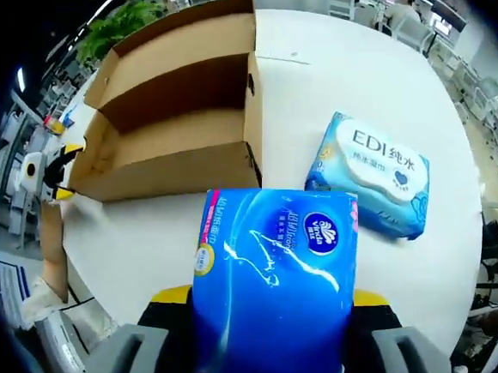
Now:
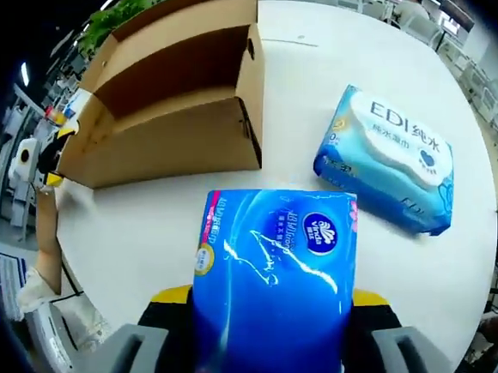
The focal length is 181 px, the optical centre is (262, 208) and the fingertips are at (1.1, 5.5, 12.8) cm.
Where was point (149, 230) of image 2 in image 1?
[159, 242]
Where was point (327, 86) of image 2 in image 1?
[319, 105]
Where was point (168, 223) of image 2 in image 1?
[177, 236]
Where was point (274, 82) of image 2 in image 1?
[271, 104]
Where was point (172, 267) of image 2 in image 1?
[179, 275]
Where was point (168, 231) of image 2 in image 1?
[176, 243]
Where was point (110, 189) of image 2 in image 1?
[120, 204]
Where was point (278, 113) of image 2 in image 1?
[275, 136]
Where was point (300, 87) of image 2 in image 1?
[295, 108]
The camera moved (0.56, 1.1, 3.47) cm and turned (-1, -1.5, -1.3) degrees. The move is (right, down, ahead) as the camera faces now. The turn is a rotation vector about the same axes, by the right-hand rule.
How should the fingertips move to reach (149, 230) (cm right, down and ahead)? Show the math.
In image 1: (159, 242)
Lens distortion: too large to triangulate
Depth: about 16.8 cm
Right of the camera: about -12.3 cm
Down from the camera: about 2.3 cm
From the fingertips = (right, down, depth) - fingertips = (-12.3, 2.3, 16.8) - (1.1, 5.5, 12.8) = (-13.4, -3.2, 4.0) cm
Between the fingers? no
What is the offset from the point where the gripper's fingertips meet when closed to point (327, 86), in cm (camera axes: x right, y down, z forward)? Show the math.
In image 1: (319, 105)
Lens distortion: too large to triangulate
Depth: about 19.1 cm
Right of the camera: about 8.7 cm
Down from the camera: about -16.6 cm
From the fingertips = (right, down, depth) - fingertips = (8.7, -16.6, 19.1) - (1.1, 5.5, 12.8) = (7.6, -22.1, 6.3) cm
Between the fingers? no
